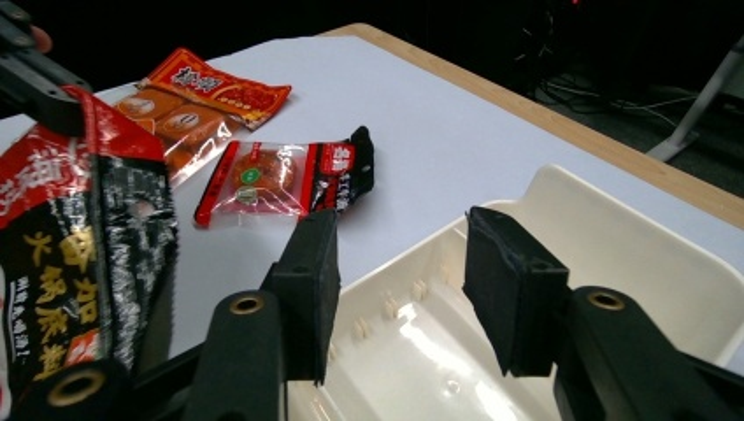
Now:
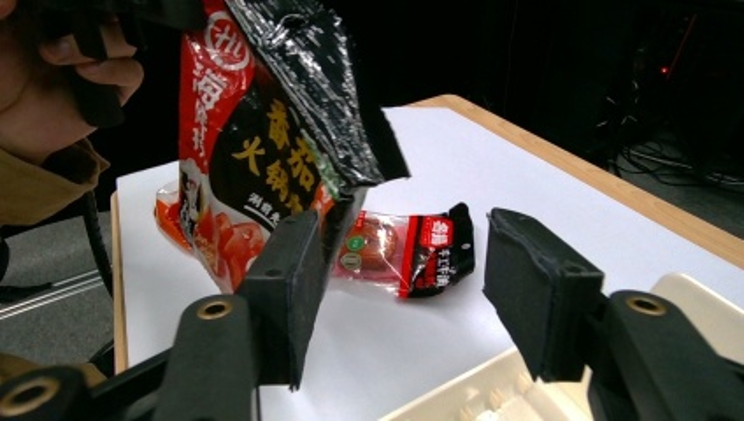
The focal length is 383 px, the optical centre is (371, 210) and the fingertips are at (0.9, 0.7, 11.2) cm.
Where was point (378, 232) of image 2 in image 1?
[274, 163]
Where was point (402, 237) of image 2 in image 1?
[301, 166]
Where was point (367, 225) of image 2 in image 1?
[263, 156]
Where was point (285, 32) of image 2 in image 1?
out of view
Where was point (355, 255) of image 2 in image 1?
[250, 188]
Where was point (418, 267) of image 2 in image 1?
[318, 194]
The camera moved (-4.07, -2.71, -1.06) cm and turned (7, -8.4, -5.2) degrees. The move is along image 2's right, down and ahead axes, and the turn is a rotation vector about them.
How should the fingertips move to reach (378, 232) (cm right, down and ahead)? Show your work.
Match in image 1: (274, 163)
Lens distortion: small
Without the rotation = (274, 163) rotated by (-7, 8.4, 5.2) degrees = (335, 205)
Disparity in x = 335 - 378 = -43 px
Pixels from centre = 335 - 371 = -36 px
Depth = (focal length * move right - pixels from centre * move ahead) / disparity = (383 * (-4.07) - (-36) * (-1.06)) / (-43) = (-1558.81 - 38.16) / (-43) = -1596.97 / (-43) = 37.1 cm
Right of the camera = (x - centre x) * depth / focal length = (378 - 371) * 37.1 / 383 = 0.7 cm
Down from the camera = (y - centre y) * depth / focal length = (232 - 210) * 37.1 / 383 = 2.1 cm
Offset = (right, down, depth) - fingertips = (0.7, 2.1, 37.1) - (0.9, 0.7, 11.2) = (-0.2, 1.4, 25.9) cm
Between the fingers? no
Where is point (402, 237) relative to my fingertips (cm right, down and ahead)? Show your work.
Match in image 1: (301, 166)
Lens distortion: small
Without the rotation = (301, 166) rotated by (-7, 8.4, 5.2) degrees = (360, 210)
Disparity in x = 360 - 402 = -42 px
Pixels from centre = 360 - 371 = -11 px
Depth = (focal length * move right - pixels from centre * move ahead) / disparity = (383 * (-4.07) - (-11) * (-1.06)) / (-42) = (-1558.81 - 11.66) / (-42) = -1570.47 / (-42) = 37.4 cm
Right of the camera = (x - centre x) * depth / focal length = (402 - 371) * 37.4 / 383 = 3.0 cm
Down from the camera = (y - centre y) * depth / focal length = (237 - 210) * 37.4 / 383 = 2.6 cm
Offset = (right, down, depth) - fingertips = (3.0, 2.6, 37.4) - (0.9, 0.7, 11.2) = (2.1, 1.9, 26.2) cm
Between the fingers? no
